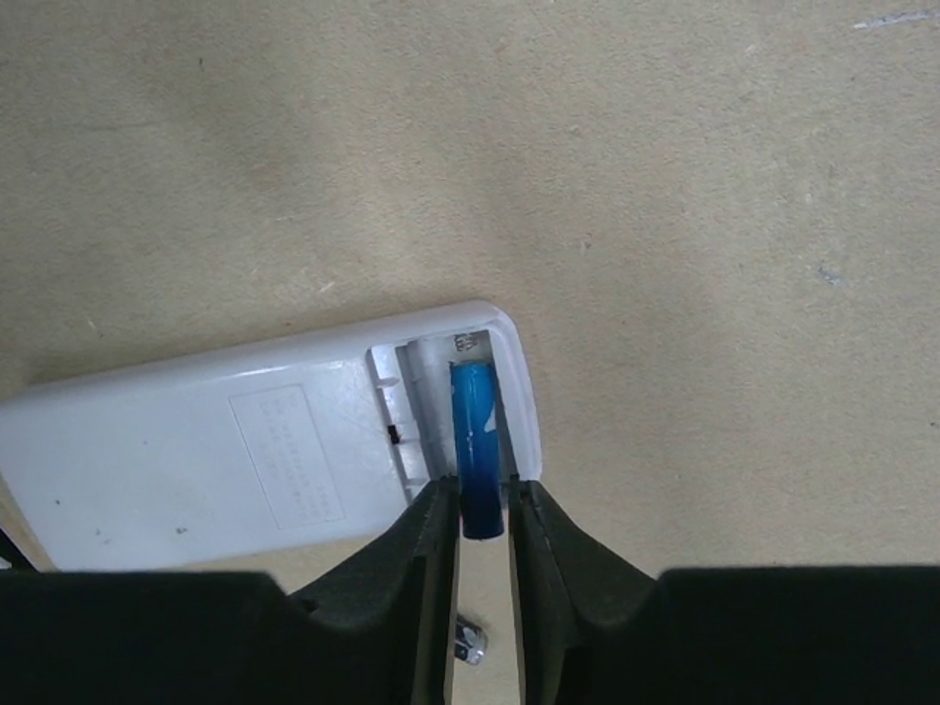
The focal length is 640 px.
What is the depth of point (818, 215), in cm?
15.0
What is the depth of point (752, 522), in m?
0.183
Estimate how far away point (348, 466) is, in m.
0.156
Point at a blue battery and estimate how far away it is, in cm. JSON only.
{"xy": [478, 441], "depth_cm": 14.2}
